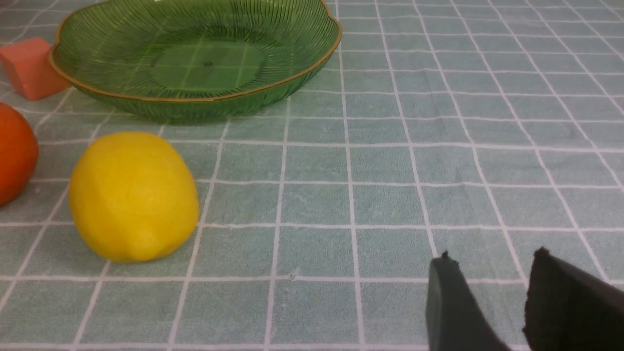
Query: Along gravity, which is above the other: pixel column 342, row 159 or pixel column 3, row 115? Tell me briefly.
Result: It's pixel column 3, row 115.
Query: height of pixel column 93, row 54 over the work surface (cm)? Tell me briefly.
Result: Its height is 1.6 cm.
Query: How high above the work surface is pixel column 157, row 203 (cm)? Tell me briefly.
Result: It's 4.4 cm up.
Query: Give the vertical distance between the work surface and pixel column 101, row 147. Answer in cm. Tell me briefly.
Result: Its height is 5.9 cm.
